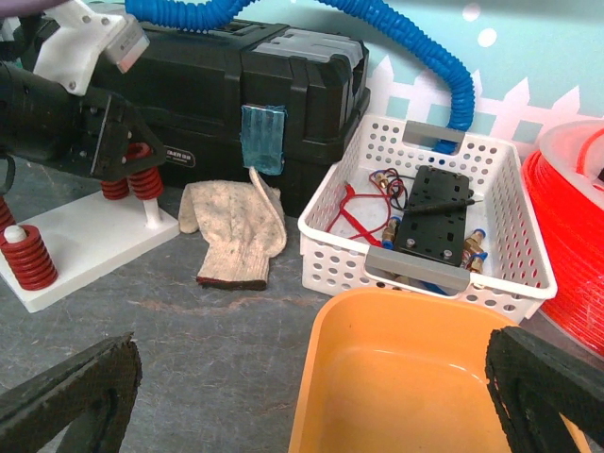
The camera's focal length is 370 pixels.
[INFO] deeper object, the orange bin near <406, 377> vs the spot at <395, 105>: The spot at <395, 105>.
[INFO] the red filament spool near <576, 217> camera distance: 31 cm.
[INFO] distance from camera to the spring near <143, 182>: 35 cm.
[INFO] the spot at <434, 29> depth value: 46 cm.
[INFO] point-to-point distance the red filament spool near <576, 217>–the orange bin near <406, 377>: 20 cm.
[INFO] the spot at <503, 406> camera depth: 9 cm.
